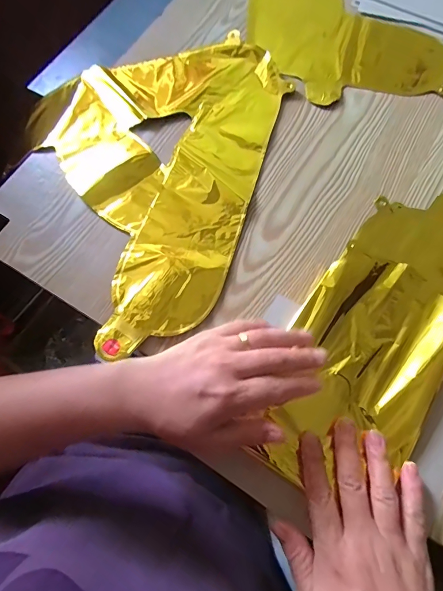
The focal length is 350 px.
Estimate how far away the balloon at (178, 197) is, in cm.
39.6
